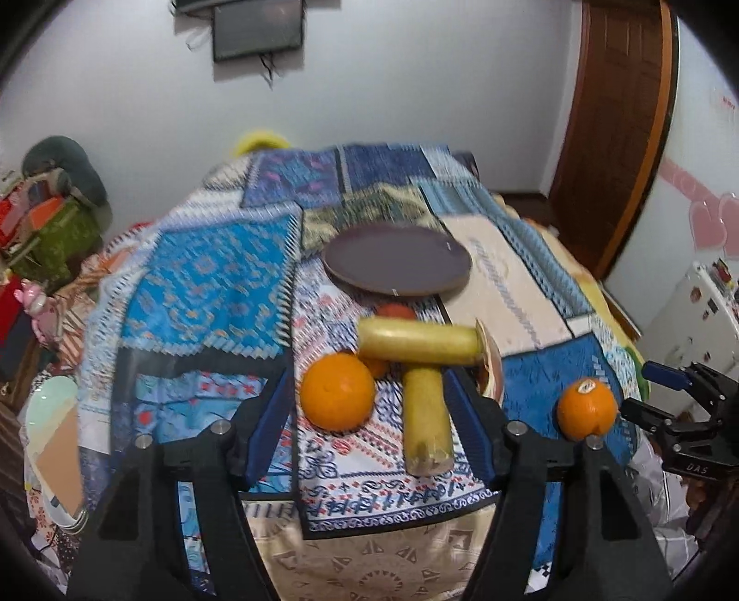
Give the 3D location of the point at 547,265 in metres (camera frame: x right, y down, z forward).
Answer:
(0.286, -0.053, 0.394)

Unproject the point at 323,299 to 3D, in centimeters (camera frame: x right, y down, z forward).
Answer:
(-5.2, 0.2, 31.4)

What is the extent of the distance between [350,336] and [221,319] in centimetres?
14.2

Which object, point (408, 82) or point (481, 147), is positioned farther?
point (481, 147)

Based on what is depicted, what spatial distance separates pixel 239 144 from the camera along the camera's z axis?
3.580ft

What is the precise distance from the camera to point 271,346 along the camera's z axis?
10.94 inches

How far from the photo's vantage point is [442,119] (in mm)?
1334

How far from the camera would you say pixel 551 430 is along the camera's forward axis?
0.695 ft

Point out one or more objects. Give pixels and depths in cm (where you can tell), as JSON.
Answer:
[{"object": "dark round plate", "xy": [396, 258], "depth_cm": 37.9}, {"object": "wooden door", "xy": [614, 115]}, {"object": "fridge", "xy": [693, 315]}, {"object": "small red fruit", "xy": [395, 311]}]

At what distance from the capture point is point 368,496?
0.547 feet

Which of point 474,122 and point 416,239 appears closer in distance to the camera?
point 416,239

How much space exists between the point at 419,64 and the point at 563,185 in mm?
1425

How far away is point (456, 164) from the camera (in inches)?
24.23

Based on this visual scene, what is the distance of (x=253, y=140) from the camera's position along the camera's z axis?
1089 millimetres

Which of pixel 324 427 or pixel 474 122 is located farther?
pixel 474 122

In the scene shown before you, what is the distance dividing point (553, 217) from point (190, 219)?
89.51 inches

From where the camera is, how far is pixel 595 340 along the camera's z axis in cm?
28.8

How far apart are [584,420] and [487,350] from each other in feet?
0.391
